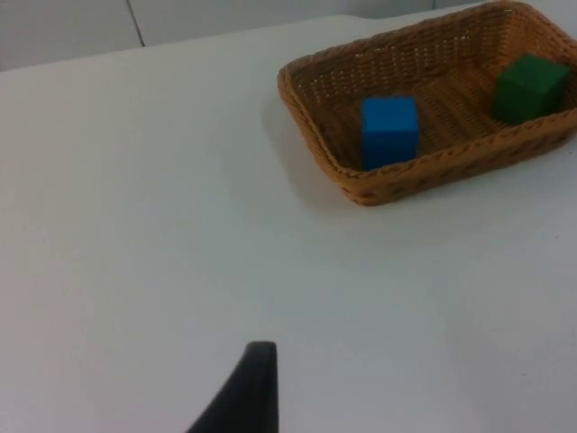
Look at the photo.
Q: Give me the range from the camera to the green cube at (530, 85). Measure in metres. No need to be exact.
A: Approximately 0.52 metres.
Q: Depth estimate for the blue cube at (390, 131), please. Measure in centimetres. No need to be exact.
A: The blue cube at (390, 131) sits about 50 centimetres away.
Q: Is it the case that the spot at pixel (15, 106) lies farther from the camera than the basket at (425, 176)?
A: Yes
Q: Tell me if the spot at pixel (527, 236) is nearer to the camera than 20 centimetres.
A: No
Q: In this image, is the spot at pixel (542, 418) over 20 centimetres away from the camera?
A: Yes
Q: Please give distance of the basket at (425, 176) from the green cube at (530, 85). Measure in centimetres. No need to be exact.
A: That's roughly 14 centimetres.
